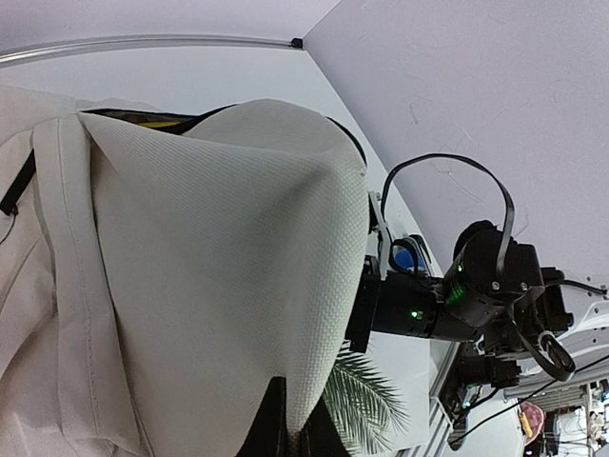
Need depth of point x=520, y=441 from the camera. Approximately 65.7 centimetres.
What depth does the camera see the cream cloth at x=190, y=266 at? Approximately 12.0 centimetres.
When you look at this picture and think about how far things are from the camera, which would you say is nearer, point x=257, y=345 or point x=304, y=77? Point x=257, y=345.
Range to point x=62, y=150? Approximately 16.8 centimetres.
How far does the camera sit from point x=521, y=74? Approximately 45.5 centimetres.
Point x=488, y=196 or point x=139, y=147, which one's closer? Point x=139, y=147.
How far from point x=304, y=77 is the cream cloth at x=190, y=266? Approximately 58.2 centimetres.
